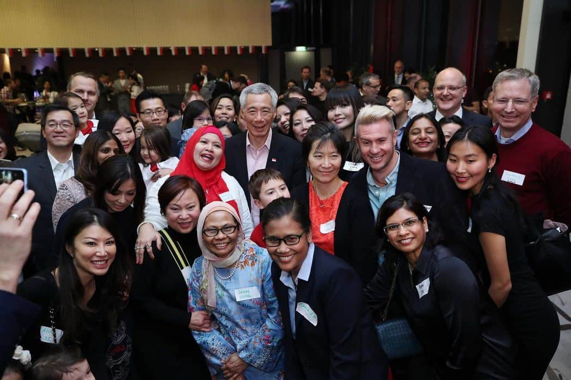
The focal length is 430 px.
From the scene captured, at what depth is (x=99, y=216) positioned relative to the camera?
212 centimetres

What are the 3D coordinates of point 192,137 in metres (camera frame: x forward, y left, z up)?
(2.95, 0.64, 0.37)

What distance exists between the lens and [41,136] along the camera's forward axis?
3549 millimetres

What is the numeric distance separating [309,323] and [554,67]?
545 cm

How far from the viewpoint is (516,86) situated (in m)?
2.74

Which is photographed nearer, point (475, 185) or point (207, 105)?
point (475, 185)

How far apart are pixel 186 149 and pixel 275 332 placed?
1445mm

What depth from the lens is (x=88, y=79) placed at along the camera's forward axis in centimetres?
409

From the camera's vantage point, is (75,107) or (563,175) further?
(75,107)

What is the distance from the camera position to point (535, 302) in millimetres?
2106

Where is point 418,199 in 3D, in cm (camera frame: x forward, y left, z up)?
(229, -72, -5)

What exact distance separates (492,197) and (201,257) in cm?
153

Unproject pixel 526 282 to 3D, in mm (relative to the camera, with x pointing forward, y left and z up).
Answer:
(2115, -1197, -461)

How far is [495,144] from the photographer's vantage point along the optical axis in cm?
228

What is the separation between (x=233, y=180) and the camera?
119 inches

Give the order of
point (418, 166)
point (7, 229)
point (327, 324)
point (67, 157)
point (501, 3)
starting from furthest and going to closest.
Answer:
point (501, 3) > point (67, 157) > point (418, 166) > point (327, 324) > point (7, 229)

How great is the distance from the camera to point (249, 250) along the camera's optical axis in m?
2.26

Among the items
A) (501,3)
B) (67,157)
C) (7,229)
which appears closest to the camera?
(7,229)

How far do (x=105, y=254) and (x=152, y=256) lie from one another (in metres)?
0.27

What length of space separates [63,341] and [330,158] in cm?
166

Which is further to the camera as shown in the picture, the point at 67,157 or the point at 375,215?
the point at 67,157

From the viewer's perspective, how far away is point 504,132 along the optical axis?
2.83 metres

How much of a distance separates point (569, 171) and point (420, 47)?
344 inches
